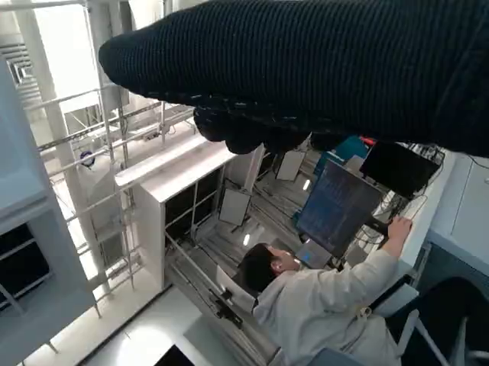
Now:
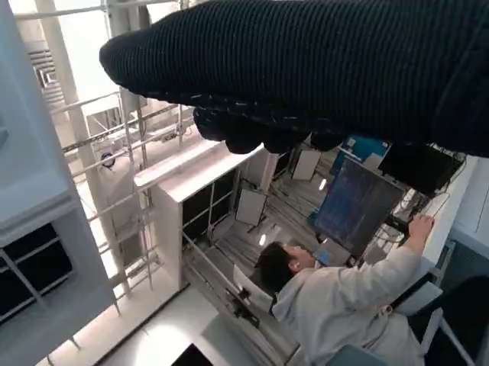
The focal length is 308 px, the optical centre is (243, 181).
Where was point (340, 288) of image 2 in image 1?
[319, 291]
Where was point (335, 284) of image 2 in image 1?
[315, 286]
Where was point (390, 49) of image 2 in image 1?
on the gripper
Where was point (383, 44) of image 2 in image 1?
on the gripper
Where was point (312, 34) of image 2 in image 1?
on the gripper
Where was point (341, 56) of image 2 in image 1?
on the gripper
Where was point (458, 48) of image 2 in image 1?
on the gripper
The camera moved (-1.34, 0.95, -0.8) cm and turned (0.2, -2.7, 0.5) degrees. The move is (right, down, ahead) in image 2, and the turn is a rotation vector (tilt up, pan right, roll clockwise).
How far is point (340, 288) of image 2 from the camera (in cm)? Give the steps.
Same point in image 1: (319, 291)
Lens distortion: small
With the camera's turn undone = (319, 291) rotated by (-0.2, 2.7, -0.5) degrees = (336, 293)
Shift in y = 293 - 288 = 5 px, too small to triangulate
Depth by eye ~ 101.5 cm
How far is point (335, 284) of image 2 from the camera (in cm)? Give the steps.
Same point in image 1: (315, 286)
Lens distortion: small
With the camera's turn undone = (315, 286) rotated by (-0.2, 2.7, -0.5) degrees = (332, 288)
Shift in y = 288 - 284 = 4 px, too small to triangulate
Depth by eye ~ 103.6 cm
